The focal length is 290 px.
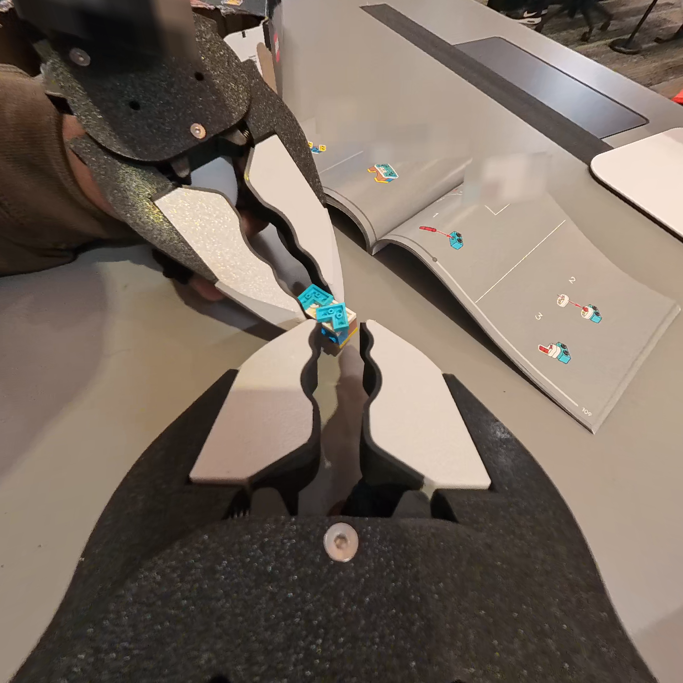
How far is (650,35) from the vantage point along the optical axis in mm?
2582

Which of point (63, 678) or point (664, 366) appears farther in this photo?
point (664, 366)

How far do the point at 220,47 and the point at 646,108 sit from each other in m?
0.472

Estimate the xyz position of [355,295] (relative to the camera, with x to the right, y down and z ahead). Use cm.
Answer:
(1.0, -3.2, 20.3)

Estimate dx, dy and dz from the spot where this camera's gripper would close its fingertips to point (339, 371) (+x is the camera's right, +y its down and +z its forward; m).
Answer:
(-0.001, 0.027, 0.032)

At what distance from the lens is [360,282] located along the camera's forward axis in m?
0.209

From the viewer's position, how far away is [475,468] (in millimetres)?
67

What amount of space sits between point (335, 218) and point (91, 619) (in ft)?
0.805

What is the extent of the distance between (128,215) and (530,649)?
6.68 inches

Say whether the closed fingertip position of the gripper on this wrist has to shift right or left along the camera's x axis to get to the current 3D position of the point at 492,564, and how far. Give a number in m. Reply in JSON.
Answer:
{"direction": "right", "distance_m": 0.025}

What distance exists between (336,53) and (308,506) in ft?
1.725

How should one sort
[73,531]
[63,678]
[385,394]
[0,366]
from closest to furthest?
1. [63,678]
2. [385,394]
3. [73,531]
4. [0,366]

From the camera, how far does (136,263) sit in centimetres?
21.4

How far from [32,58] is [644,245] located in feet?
1.819

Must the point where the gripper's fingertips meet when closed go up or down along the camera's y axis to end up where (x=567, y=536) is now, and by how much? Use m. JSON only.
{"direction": "down", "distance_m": 0.046}

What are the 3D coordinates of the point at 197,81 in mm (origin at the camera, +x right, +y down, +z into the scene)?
(-62, -112, 124)

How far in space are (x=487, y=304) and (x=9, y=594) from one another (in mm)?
279

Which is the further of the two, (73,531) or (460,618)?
(73,531)

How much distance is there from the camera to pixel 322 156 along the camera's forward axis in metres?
0.266

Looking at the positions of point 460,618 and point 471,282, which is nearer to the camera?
point 460,618

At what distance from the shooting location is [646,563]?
134 mm

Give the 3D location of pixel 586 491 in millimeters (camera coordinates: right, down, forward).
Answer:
(127, 77, 148)

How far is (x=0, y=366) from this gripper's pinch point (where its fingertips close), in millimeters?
210

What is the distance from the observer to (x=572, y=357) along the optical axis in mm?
179

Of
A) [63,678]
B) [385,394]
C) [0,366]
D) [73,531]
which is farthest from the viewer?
[0,366]

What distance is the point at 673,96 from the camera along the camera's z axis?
2071mm

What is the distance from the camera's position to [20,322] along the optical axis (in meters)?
0.188
